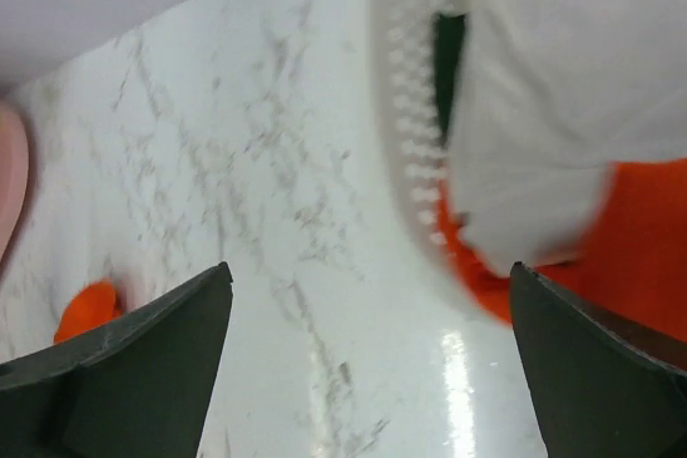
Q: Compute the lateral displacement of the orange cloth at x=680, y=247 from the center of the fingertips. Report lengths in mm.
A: 82 right
